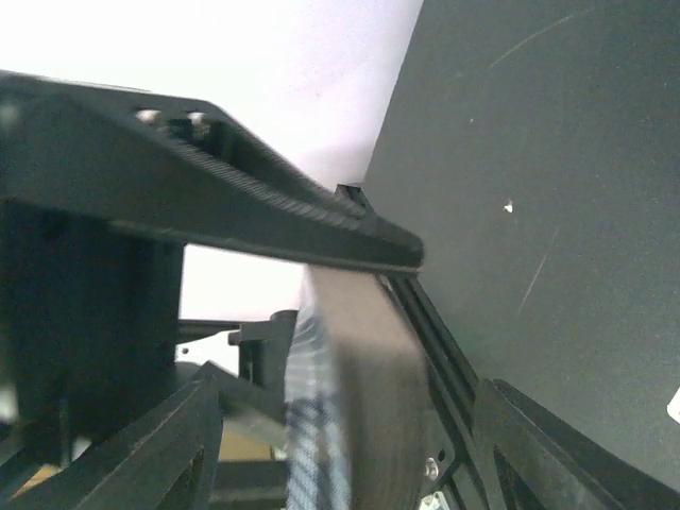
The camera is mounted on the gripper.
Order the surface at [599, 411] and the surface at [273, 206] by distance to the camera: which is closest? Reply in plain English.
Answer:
The surface at [273, 206], it seems.
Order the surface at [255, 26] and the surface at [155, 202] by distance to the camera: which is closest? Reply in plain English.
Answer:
The surface at [155, 202], it seems.
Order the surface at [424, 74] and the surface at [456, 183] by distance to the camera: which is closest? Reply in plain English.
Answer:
The surface at [456, 183], it seems.
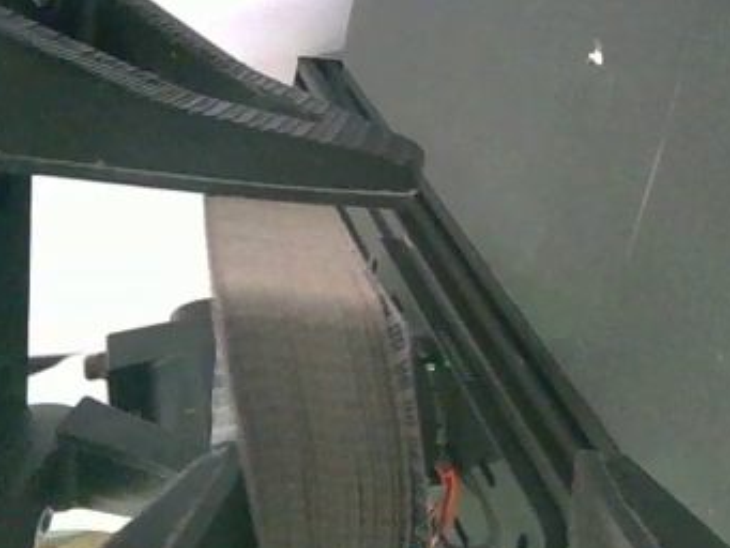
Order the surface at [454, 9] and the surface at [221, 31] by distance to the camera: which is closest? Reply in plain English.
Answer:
The surface at [454, 9], it seems.
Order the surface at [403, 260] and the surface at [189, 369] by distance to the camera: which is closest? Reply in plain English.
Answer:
The surface at [189, 369], it seems.
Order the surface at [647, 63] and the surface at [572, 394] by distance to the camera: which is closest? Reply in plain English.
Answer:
The surface at [647, 63], it seems.
